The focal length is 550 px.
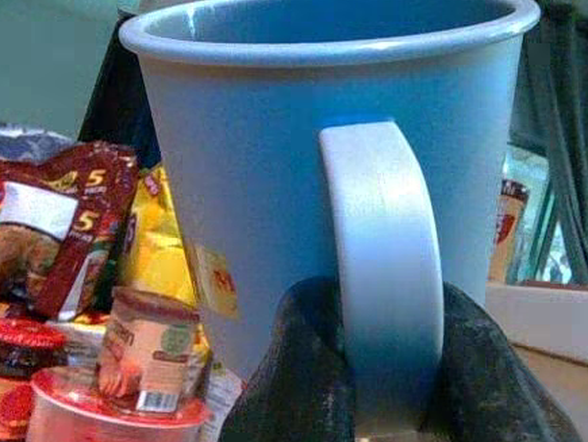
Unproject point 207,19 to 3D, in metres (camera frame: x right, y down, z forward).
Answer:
(-0.022, -0.052, 0.145)

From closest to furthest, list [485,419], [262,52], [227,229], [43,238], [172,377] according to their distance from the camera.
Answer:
[485,419], [262,52], [227,229], [172,377], [43,238]

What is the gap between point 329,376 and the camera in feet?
0.212

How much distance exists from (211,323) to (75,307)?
0.406 m

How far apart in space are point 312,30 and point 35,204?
0.401 metres

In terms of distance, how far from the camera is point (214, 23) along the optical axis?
5.77 inches

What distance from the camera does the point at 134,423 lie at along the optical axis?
1.183ft

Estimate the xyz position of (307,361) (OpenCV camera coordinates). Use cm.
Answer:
(0.2, 1.7, 6.7)

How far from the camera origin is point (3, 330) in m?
0.436

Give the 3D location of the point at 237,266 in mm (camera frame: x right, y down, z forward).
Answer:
(-12, 9, 113)

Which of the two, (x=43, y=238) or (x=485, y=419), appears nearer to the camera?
(x=485, y=419)

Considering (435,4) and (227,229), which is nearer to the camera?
(227,229)

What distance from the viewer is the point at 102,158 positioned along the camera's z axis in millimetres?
517

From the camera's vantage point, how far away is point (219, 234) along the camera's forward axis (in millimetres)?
112

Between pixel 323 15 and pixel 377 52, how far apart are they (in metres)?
0.077

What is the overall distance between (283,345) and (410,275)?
19mm

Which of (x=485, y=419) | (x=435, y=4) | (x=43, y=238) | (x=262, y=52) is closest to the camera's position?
(x=485, y=419)

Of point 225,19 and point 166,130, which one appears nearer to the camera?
point 166,130

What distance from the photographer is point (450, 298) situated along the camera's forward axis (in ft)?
0.267

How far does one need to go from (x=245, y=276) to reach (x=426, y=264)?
0.170 ft

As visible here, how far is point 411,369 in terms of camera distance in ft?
0.227

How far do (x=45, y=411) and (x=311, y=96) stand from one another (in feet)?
1.196

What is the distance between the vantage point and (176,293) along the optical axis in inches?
19.67
